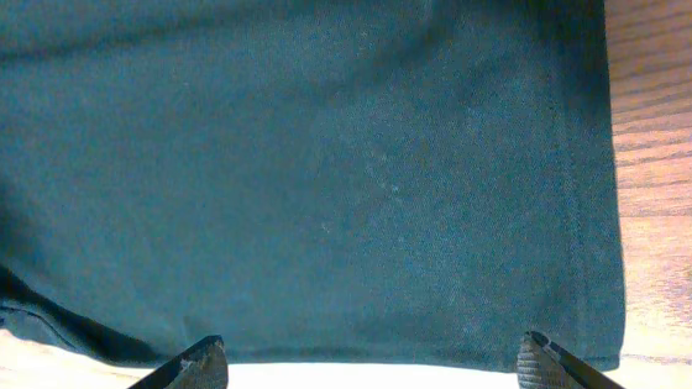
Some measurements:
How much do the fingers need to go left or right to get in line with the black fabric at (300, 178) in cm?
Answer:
3.3 cm to the left
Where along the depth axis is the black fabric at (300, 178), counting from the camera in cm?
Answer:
19.0 cm
